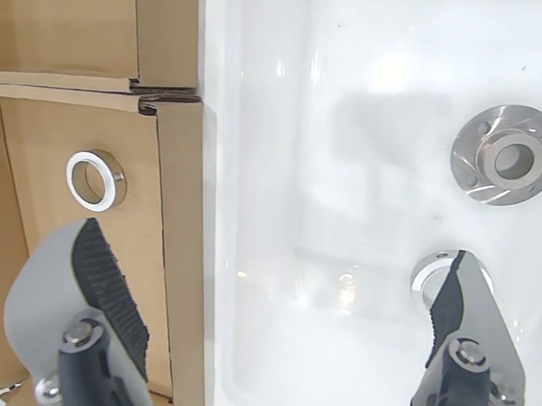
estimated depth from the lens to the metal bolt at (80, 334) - 76 millimetres.
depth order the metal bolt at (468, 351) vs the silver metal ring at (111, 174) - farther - The silver metal ring.
